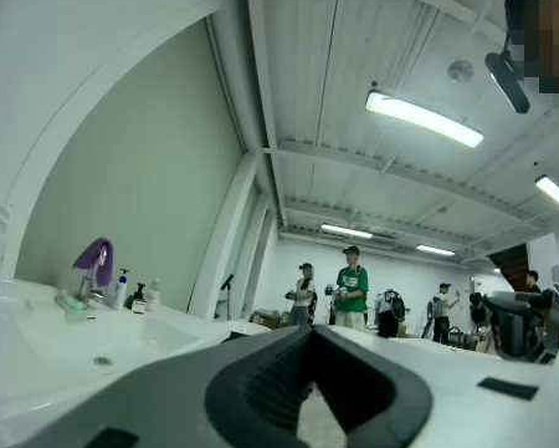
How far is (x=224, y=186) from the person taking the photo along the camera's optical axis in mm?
2082

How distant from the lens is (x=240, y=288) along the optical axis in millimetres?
2728

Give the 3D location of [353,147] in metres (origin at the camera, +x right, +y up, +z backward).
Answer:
(0.927, 1.012, -2.229)

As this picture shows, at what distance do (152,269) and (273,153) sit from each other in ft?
6.392

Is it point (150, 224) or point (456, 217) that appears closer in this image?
point (150, 224)

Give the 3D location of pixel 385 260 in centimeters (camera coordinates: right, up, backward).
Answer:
(255.5, -88.5, -402.2)

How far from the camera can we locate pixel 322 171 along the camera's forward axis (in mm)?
2794

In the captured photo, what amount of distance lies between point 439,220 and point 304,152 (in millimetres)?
3044

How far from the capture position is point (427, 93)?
1.249 m

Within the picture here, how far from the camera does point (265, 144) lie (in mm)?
2462

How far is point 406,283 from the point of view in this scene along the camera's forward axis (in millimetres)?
3756

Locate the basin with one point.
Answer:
(91, 344)

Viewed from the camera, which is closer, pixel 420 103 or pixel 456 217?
pixel 420 103

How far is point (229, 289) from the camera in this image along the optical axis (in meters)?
2.404

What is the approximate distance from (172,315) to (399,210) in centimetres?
374.2

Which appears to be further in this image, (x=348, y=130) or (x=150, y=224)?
(x=348, y=130)

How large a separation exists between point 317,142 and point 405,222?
2.658 m

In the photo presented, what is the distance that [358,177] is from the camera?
267.9cm
